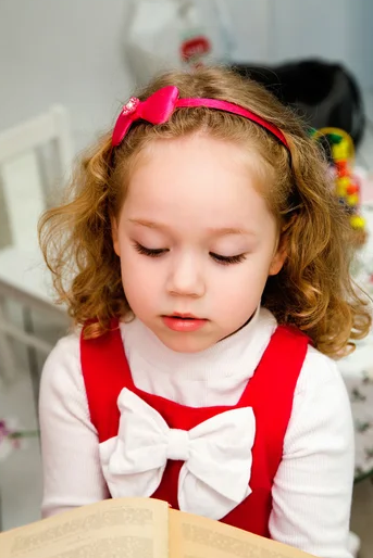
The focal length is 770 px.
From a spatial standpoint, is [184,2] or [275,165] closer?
[275,165]

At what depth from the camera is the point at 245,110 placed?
0.81 meters

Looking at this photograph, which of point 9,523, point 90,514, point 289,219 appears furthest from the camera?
point 9,523

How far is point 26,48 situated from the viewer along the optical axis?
8.62 ft

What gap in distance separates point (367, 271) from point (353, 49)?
2.28 m

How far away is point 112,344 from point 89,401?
0.24ft

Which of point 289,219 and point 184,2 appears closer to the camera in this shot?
point 289,219

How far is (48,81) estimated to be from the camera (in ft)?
8.92

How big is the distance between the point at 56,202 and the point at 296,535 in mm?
669

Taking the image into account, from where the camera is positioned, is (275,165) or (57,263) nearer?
(275,165)

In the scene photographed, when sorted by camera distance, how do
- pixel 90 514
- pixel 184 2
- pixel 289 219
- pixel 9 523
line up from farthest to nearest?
pixel 184 2 > pixel 9 523 > pixel 289 219 > pixel 90 514

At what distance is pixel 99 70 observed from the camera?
279 centimetres

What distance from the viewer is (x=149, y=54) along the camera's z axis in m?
2.74

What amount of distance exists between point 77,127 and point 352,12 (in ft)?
4.23

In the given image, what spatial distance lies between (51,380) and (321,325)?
0.34 m

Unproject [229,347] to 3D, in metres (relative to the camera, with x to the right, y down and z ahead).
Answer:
(0.05, 0.08, 0.89)

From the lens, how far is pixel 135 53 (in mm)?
2771

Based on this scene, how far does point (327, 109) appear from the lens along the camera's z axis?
267cm

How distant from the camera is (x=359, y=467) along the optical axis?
3.88 feet

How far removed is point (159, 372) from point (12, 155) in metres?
1.04

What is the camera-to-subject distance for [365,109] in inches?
129

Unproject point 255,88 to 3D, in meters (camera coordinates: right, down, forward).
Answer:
(0.08, -0.21, 0.86)

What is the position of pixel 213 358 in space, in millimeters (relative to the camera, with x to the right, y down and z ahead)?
(32, 93, 894)
